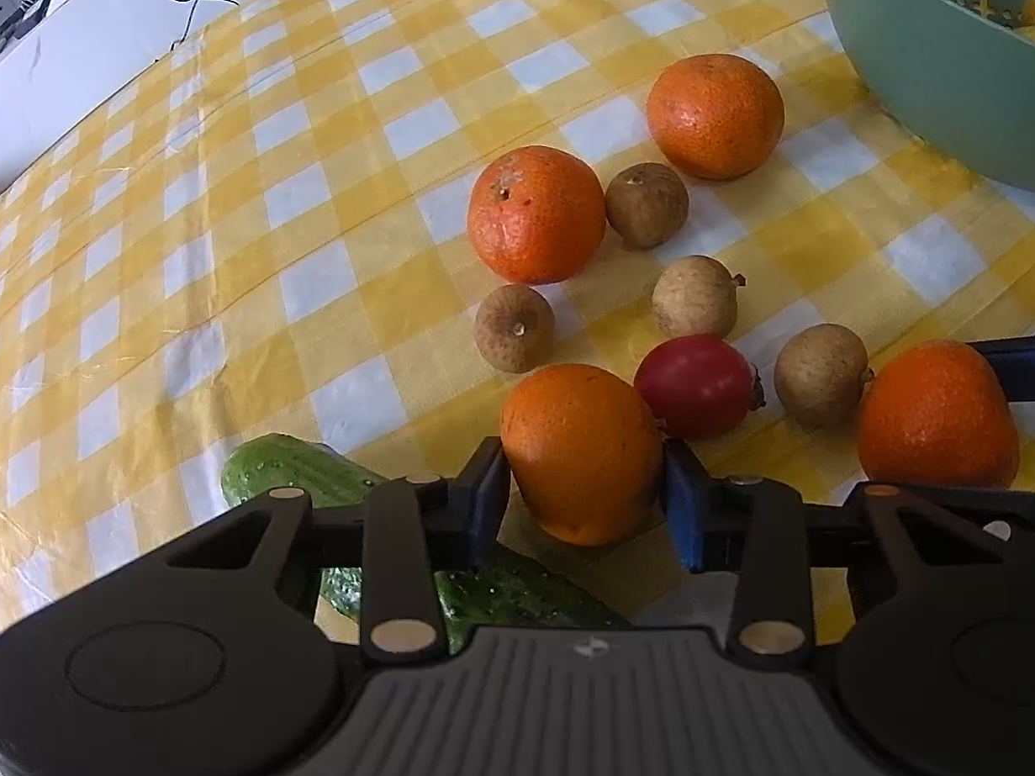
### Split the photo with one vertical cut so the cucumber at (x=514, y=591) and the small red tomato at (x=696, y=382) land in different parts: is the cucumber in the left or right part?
left

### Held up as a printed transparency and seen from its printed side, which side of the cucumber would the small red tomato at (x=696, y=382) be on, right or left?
right

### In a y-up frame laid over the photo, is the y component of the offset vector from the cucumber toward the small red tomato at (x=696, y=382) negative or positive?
positive

